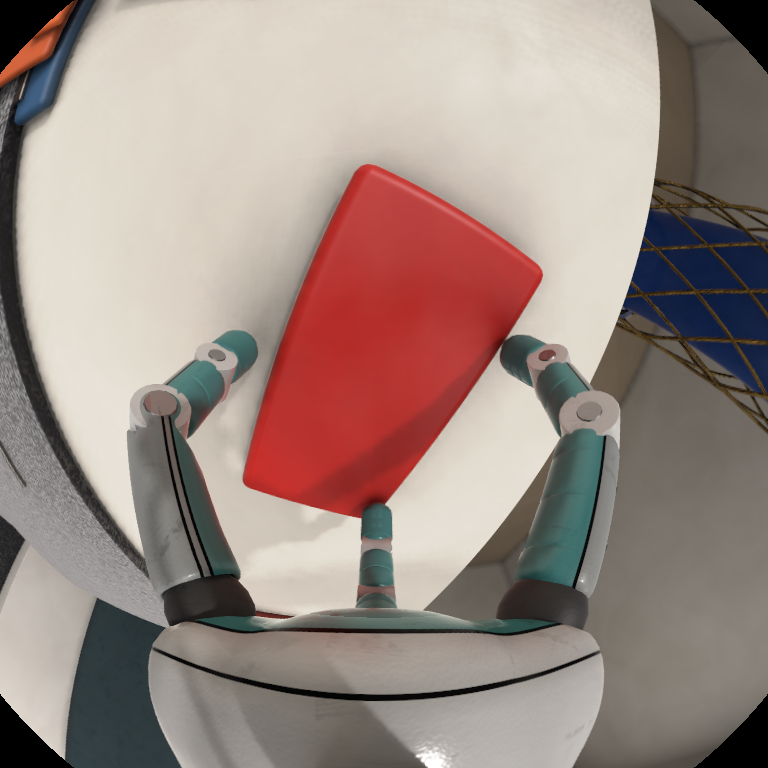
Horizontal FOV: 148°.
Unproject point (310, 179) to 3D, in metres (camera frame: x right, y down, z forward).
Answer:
(-0.030, -0.084, 0.099)

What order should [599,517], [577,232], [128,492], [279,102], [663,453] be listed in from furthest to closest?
[663,453]
[128,492]
[577,232]
[279,102]
[599,517]

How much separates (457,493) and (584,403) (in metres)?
0.158

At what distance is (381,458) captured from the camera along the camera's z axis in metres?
0.152

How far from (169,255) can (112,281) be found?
0.044 m

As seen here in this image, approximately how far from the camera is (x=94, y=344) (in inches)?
4.72

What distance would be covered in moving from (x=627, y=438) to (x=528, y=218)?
1.571 meters

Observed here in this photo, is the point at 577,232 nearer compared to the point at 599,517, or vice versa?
the point at 599,517

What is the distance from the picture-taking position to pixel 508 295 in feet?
0.368

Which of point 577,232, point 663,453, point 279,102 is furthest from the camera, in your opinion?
point 663,453

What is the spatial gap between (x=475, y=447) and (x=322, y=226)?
0.505 ft

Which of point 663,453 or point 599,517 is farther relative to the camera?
point 663,453

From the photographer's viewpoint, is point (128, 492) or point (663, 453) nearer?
point (128, 492)

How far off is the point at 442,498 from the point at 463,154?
213 mm

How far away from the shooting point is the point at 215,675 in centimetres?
1.9

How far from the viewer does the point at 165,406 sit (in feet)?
0.202

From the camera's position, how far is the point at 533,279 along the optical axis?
0.358 feet

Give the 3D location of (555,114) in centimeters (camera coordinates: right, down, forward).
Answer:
(8.2, -13.0, 8.3)

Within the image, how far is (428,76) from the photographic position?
0.077 meters

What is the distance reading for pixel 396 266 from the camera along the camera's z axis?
0.340ft

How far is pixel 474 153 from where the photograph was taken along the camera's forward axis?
0.318ft

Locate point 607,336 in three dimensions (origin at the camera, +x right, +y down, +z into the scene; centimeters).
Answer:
(14.0, -3.0, 14.8)

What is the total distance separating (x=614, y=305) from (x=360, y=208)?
0.510 ft
